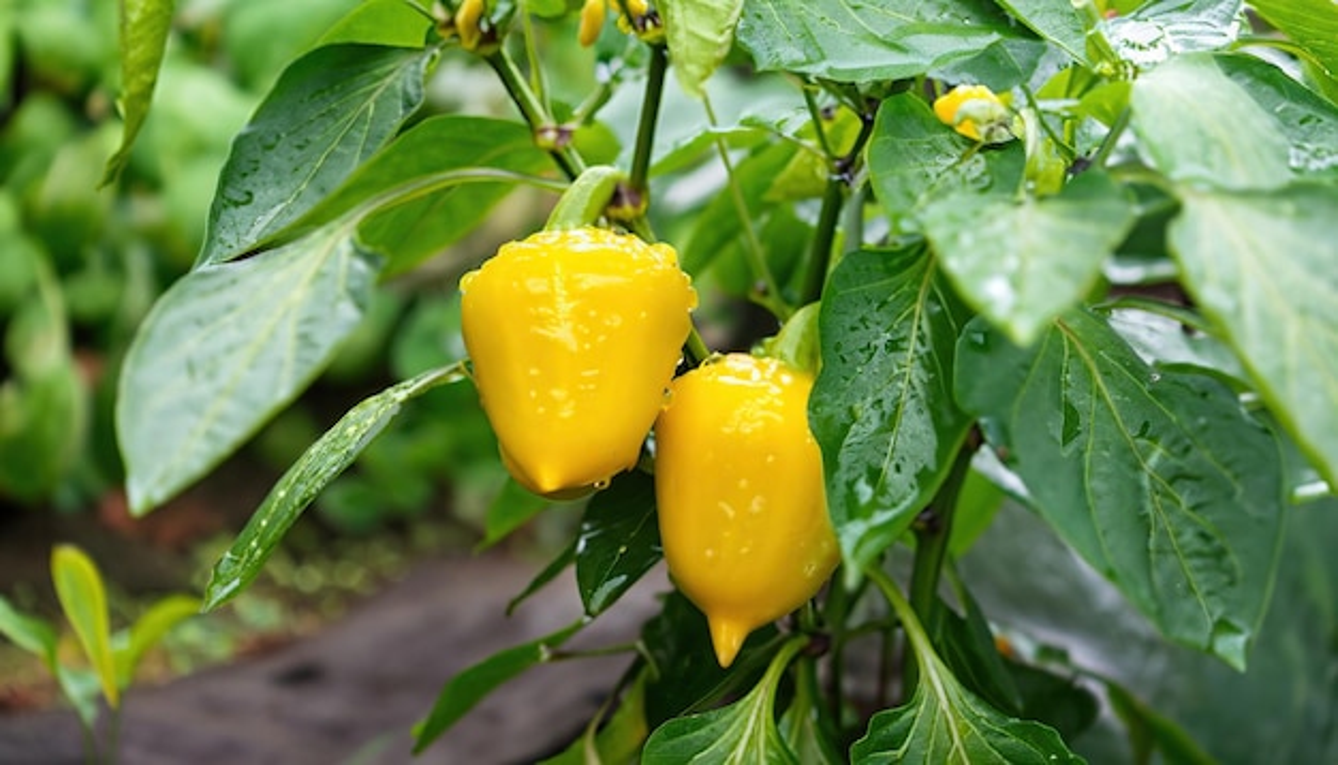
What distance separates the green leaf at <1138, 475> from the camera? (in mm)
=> approximately 565 mm
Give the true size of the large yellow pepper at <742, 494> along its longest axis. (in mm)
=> approximately 83 mm
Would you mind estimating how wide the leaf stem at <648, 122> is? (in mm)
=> approximately 6 mm
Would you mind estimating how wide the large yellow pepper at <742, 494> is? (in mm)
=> approximately 45 mm
